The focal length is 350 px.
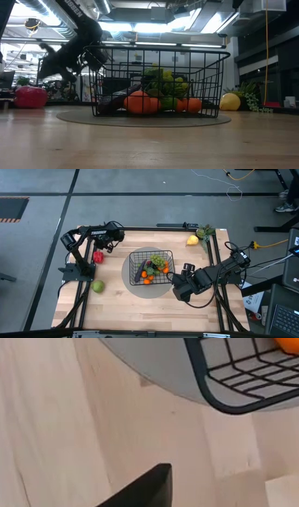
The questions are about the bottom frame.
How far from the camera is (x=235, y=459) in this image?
0.333m

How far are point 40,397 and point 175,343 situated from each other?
12.4 centimetres

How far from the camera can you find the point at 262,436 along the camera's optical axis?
0.331 m

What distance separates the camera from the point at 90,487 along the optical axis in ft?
1.065

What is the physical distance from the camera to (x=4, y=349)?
1.015ft

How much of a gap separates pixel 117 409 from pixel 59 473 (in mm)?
74

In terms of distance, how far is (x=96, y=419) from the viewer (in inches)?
12.54

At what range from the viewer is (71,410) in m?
0.317

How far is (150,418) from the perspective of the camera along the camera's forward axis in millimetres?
322

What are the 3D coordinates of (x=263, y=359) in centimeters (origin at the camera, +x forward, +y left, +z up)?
(32.1, -11.0, 6.1)

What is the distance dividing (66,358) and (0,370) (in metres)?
0.053

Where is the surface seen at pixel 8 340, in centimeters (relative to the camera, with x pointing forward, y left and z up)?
(30.9, 11.3, 6.7)

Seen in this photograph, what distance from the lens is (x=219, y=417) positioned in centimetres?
32.7

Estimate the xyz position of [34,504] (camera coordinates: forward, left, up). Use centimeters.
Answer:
(32.4, 9.6, -7.0)

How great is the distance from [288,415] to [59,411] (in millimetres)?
213

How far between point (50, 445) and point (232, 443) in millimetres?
163

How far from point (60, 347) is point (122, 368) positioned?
0.053 meters

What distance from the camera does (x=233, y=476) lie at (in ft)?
1.098
